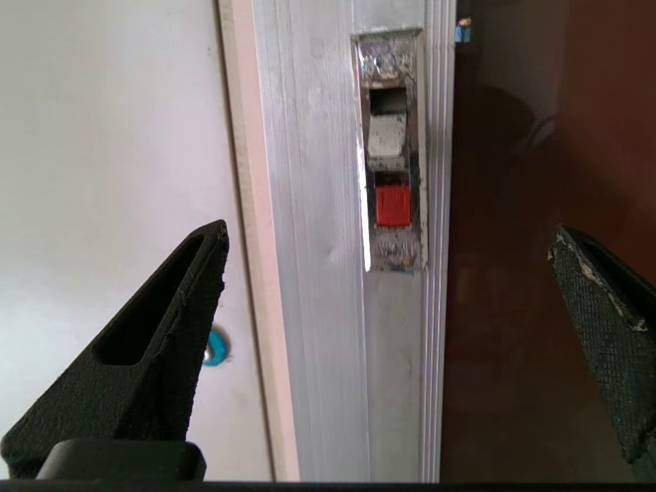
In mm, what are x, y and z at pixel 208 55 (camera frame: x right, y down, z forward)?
(-110, -175, 411)

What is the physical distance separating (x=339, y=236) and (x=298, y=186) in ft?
0.085

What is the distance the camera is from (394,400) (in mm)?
197

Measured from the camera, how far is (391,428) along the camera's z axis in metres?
0.202

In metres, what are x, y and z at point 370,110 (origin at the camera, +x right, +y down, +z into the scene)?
(0.015, -0.047, 0.151)

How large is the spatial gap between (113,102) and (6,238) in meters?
0.240

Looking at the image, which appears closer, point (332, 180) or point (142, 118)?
point (332, 180)

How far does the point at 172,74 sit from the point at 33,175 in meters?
0.219

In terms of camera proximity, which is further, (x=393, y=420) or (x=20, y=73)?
(x=20, y=73)

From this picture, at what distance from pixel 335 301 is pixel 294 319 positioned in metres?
0.023

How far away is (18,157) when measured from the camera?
1.669ft

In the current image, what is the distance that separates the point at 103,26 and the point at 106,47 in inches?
0.73

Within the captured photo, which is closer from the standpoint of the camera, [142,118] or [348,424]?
[348,424]

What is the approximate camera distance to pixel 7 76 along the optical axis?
1.560 ft

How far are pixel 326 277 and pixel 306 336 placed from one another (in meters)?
0.032

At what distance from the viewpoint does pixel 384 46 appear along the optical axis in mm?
142

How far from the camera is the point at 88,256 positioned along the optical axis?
523 mm

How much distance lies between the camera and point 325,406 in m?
0.211

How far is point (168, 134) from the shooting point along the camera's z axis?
449 mm

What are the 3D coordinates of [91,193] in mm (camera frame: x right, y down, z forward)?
(-259, -58, 497)

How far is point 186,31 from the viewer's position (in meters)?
0.410
